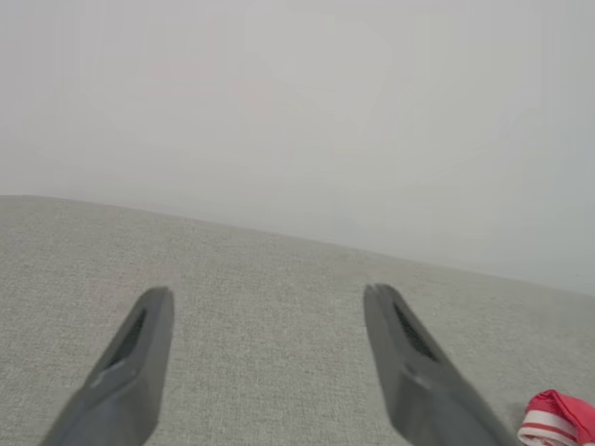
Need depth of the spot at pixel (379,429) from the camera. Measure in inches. 11.2in.
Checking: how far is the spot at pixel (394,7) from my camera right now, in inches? 22.4in.
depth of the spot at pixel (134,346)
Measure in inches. 3.5in.
